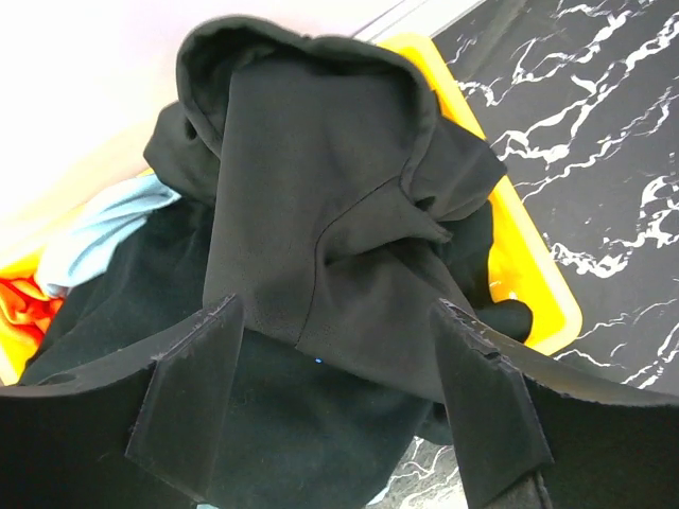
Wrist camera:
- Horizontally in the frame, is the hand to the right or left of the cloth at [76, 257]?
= right
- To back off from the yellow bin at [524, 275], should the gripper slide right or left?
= left
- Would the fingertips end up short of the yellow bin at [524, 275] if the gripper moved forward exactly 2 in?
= yep
